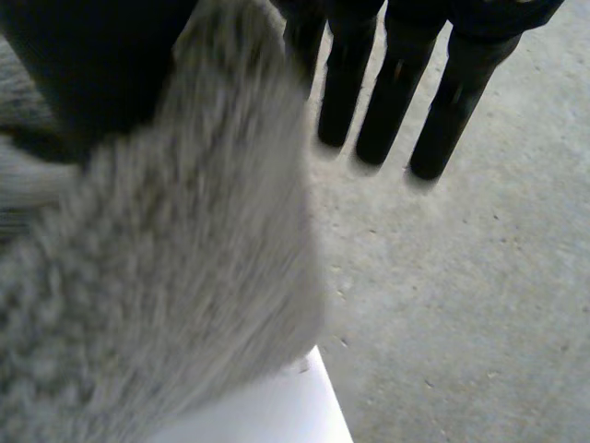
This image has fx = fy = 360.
In camera coordinates, pixel [447, 121] has a depth of 126 mm.
Seen from the camera, pixel [383, 268] lies at a depth of 527 mm.
The Euclidean distance from pixel [444, 177] to pixel [405, 173] measures 59 mm.
The distance from pixel [584, 178] to pixel [383, 268] is 334 mm.
